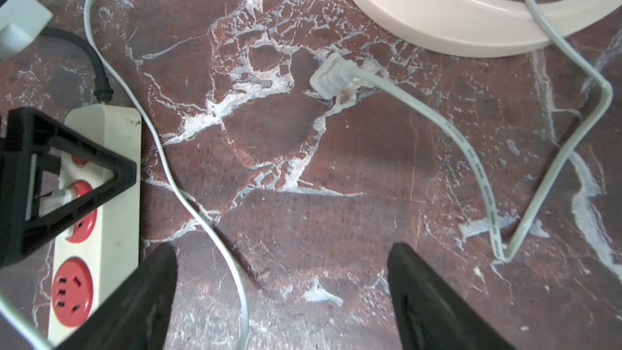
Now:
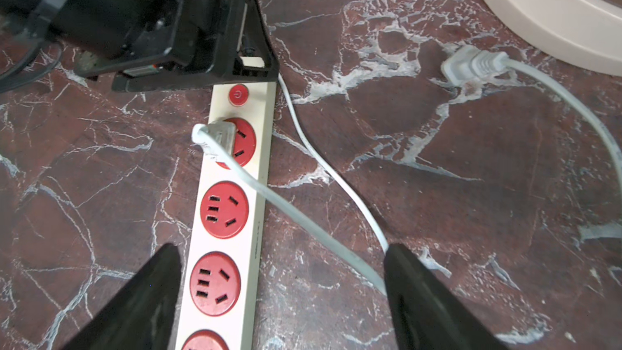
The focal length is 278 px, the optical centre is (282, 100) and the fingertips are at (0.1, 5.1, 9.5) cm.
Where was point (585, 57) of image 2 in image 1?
[447, 44]
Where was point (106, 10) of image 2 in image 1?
out of view
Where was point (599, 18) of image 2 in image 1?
[451, 2]
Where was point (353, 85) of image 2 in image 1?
[228, 112]
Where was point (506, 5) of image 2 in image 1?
[366, 1]
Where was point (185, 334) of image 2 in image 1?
out of view
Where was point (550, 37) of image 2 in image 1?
[410, 29]
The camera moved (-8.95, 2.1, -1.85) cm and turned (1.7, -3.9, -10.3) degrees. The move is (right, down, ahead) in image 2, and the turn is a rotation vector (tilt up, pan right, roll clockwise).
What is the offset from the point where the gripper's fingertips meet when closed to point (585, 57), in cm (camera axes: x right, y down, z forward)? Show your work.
Match in image 1: (447, 44)
Lens distortion: small
Without the rotation = (447, 44) rotated by (-1.7, 3.9, 10.3) degrees = (480, 83)
Shift in x = 480 - 585 = -105 px
Pixels from centre = 480 - 282 = 198 px
Depth = (focal length × move right - pixels from centre × move ahead) / shift = (278 × (-8.95) - 198 × (-1.85)) / (-105) = (-2488.1 - (-366.3)) / (-105) = -2121.8 / (-105) = 20.2 cm
Right of the camera ≈ 22.2 cm
Down from the camera ≈ -3.0 cm
Offset = (right, down, depth) - fingertips = (22.2, -3.0, 20.2) - (0.1, 5.1, 9.5) = (22.1, -8.1, 10.7) cm
Between the fingers? no
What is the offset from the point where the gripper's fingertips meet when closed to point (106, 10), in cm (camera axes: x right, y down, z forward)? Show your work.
Match in image 1: out of view, so can't triangulate
Depth ≈ 13.9 cm
Right of the camera ≈ -8.8 cm
Down from the camera ≈ -4.2 cm
Offset = (right, down, depth) - fingertips = (-8.8, -4.2, 13.9) - (0.1, 5.1, 9.5) = (-8.9, -9.3, 4.4) cm
Between the fingers? no
